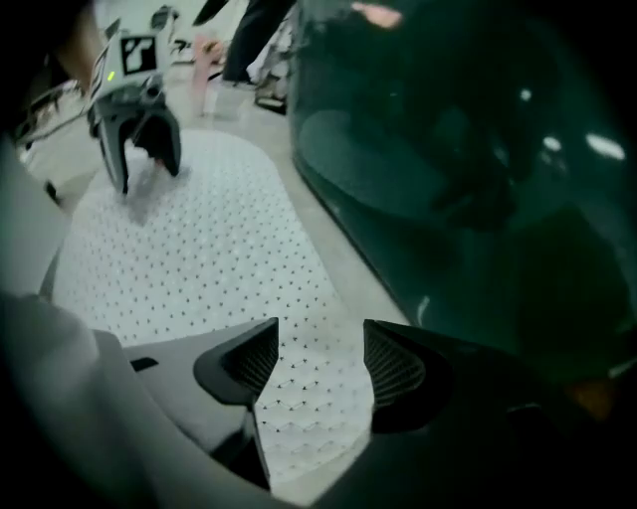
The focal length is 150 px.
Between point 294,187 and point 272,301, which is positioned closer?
point 272,301

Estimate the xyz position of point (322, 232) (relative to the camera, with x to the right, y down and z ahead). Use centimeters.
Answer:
(0.5, -3.1, 25.9)

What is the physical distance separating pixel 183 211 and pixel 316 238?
8.14 inches

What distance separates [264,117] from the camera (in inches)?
16.87

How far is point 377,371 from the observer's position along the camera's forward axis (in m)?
0.091

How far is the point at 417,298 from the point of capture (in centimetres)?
20.1

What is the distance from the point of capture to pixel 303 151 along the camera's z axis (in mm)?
266

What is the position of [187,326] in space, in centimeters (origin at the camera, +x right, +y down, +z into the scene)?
(-13.7, 8.0, 11.6)

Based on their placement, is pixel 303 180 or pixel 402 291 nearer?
pixel 402 291

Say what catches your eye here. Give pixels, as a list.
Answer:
- tub (478,180)

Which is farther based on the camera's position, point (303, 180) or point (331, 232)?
point (303, 180)

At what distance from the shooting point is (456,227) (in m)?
0.124

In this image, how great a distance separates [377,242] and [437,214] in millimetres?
96

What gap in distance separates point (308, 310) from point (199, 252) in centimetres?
15.5

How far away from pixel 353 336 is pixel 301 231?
6.93 inches

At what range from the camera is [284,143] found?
368 mm

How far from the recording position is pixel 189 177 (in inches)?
7.69

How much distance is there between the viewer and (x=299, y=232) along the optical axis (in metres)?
0.237
